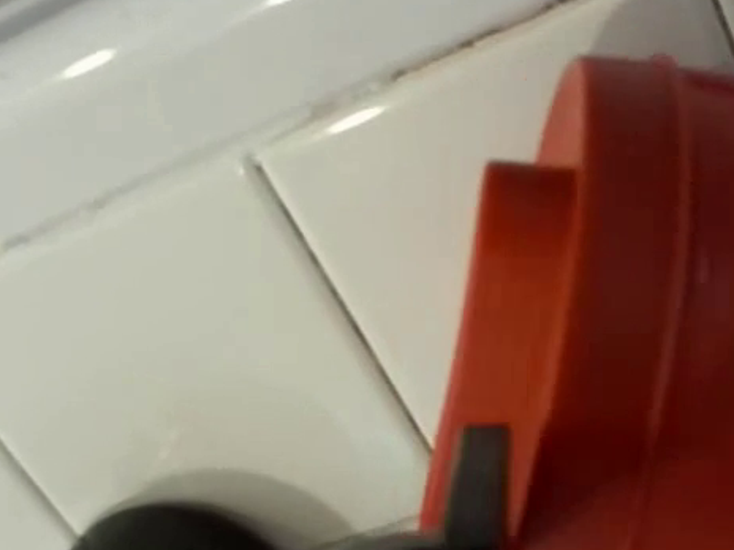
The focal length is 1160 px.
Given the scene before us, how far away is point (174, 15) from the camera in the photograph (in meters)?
0.275

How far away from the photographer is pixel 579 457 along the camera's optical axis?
0.159 meters

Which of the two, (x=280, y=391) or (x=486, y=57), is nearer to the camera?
(x=486, y=57)

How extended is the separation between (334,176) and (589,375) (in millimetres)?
133

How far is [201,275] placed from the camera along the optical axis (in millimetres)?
304

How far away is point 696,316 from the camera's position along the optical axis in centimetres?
15.9

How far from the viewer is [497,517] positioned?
0.131 m

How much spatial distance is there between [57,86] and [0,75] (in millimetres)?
15

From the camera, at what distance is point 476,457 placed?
0.477ft

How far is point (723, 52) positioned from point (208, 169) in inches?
4.88

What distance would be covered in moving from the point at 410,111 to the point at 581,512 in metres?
0.133

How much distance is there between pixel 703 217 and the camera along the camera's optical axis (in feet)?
0.538

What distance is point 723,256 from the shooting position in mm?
162

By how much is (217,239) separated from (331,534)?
0.095m

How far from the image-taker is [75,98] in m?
0.288

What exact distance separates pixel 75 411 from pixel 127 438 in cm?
1.5

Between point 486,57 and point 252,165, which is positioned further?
point 252,165

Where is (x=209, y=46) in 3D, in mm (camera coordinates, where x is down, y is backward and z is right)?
(-51, -274, -34)

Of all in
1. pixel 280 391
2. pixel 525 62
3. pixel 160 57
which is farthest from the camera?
pixel 280 391

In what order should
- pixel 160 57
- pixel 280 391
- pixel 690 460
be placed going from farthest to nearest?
pixel 280 391 → pixel 160 57 → pixel 690 460

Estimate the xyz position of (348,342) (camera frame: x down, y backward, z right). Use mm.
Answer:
(17, -303, -4)

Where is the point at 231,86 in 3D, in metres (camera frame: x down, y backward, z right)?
(-0.043, -0.277, -0.030)

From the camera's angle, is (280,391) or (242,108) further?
(280,391)
